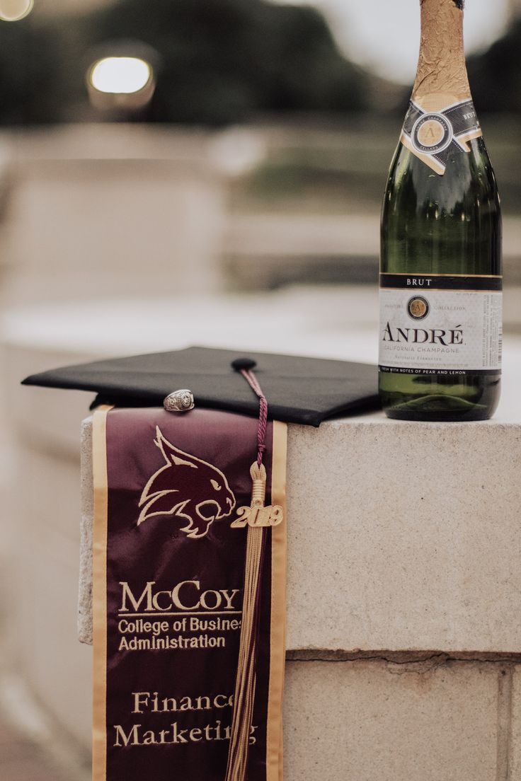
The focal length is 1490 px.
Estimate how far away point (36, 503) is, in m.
1.628
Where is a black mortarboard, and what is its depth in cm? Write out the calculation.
Pixel: (226, 384)
Endpoints: (27, 378), (376, 393)
Size in the image = sqrt((376 - 27)^2 + (393 - 378)^2) = 349 px
Physical size: about 26.3 cm
Distance = focal length * physical size / size in the image = 1490 * 26.3 / 349 = 112.3 cm
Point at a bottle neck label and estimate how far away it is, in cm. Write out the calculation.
Pixel: (439, 133)
Endpoints: (403, 144), (478, 120)
Size in the image = sqrt((478 - 403)^2 + (144 - 120)^2) = 79 px
Physical size: about 5.7 cm
Distance = focal length * physical size / size in the image = 1490 * 5.7 / 79 = 107.5 cm
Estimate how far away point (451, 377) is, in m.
1.051
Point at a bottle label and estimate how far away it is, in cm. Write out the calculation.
Pixel: (439, 324)
Endpoints: (380, 321), (500, 325)
Size in the image = sqrt((500 - 380)^2 + (325 - 321)^2) = 120 px
Physical size: about 8.4 cm
Distance = focal length * physical size / size in the image = 1490 * 8.4 / 120 = 104.3 cm
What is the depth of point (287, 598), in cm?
106.3
